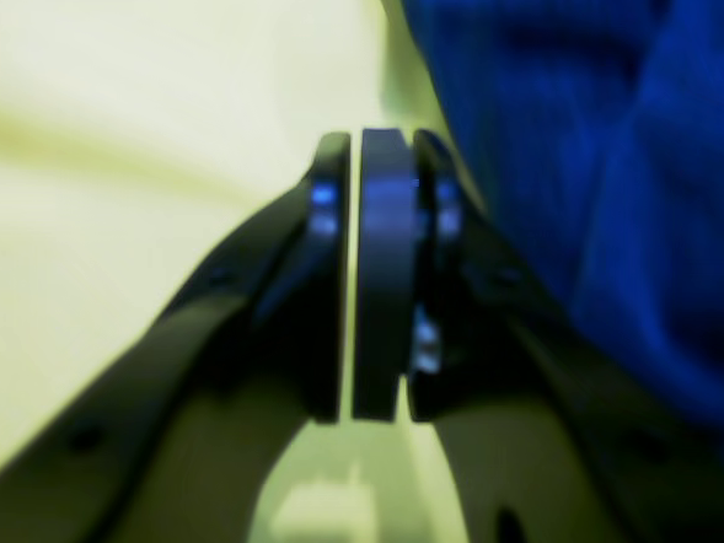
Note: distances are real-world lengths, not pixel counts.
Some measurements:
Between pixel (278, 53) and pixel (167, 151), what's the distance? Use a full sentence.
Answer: The direct distance between pixel (278, 53) and pixel (167, 151) works out to 4.0 centimeters.
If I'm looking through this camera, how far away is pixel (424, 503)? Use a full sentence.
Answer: Pixel (424, 503) sits 16.9 centimeters from the camera.
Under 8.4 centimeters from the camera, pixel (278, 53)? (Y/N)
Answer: N
